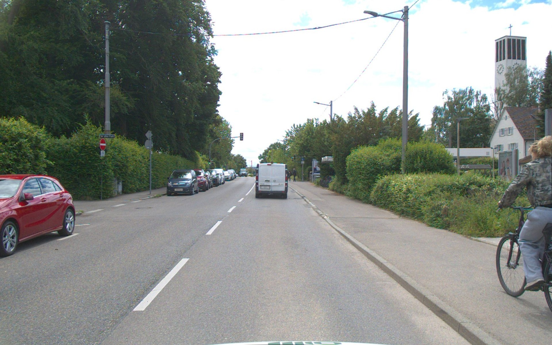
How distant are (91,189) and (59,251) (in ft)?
52.6

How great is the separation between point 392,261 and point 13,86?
27.2 metres

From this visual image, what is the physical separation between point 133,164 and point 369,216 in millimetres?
17622

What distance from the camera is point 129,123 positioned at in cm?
5031

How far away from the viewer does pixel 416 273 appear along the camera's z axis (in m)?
6.72

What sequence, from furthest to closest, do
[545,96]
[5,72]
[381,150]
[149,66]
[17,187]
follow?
[545,96], [149,66], [5,72], [381,150], [17,187]

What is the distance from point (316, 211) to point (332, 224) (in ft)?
15.6

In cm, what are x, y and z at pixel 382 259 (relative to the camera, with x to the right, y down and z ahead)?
(172, 144, 780)

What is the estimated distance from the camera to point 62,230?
10.8 m

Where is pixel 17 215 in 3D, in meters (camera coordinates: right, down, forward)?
(-4.91, 0.82, 8.66)

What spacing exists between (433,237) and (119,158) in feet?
64.5

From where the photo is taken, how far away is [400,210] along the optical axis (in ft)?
58.0

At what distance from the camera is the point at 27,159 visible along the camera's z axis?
16.7 m

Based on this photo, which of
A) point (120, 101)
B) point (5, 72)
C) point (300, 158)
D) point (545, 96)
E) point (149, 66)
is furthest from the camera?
point (300, 158)

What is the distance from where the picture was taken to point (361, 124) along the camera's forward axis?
30.6 m

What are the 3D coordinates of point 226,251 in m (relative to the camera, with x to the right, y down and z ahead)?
(-1.03, 1.49, 8.88)

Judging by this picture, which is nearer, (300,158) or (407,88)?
(407,88)

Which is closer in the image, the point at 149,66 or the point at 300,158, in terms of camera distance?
the point at 149,66

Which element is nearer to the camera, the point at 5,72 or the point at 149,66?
the point at 5,72

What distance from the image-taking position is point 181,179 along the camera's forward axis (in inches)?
1170

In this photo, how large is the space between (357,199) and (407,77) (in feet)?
22.4

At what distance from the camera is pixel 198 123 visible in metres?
52.7

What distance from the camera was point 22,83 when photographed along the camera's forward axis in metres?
29.6
